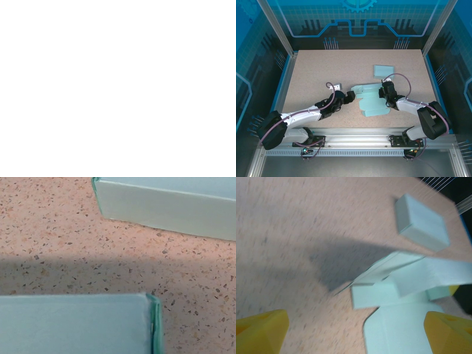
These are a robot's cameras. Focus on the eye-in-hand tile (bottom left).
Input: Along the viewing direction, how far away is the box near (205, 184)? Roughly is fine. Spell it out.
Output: Six inches.
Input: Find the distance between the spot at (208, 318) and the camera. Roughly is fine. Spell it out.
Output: Six inches.
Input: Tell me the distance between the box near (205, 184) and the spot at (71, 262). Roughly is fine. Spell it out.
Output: Four inches.
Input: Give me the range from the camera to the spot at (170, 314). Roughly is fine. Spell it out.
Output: Six inches.
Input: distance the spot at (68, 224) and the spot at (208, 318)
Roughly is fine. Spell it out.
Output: Five inches.
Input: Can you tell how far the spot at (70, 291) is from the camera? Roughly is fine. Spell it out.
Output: Seven inches.
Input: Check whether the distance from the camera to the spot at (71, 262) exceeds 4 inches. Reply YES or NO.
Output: YES.
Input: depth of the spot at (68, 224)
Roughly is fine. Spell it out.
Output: Eight inches.
